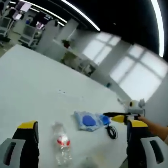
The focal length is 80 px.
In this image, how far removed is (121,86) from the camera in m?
2.599

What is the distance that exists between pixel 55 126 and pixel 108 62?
326.0 centimetres

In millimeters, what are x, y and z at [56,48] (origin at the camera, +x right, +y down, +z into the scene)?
(-438, -567, 1187)

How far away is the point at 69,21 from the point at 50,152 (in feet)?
19.847

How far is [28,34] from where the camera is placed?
1.586 m

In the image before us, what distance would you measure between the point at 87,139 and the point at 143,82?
8.405ft

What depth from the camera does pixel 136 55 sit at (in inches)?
96.28

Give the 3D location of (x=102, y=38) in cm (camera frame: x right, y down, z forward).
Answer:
(96.7, -231.5, 375.0)

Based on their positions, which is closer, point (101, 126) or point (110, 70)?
point (101, 126)

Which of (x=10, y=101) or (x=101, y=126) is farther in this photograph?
(x=101, y=126)

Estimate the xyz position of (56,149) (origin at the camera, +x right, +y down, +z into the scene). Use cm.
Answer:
(-9.6, 23.2, 21.5)

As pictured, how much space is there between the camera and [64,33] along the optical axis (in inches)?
188.03

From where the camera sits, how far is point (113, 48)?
10.506 feet

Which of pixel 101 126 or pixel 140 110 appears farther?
pixel 101 126

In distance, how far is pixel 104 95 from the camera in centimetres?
116.5

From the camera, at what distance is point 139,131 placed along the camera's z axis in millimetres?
69

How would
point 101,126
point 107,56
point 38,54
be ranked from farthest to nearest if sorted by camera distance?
point 107,56 → point 38,54 → point 101,126

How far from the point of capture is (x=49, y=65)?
2.487ft

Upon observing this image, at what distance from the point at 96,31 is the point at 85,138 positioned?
17.020ft

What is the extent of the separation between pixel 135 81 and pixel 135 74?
0.795ft

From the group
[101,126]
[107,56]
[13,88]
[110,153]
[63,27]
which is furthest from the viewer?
[63,27]

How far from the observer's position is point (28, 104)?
11.32 inches

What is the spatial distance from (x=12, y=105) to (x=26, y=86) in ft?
0.483
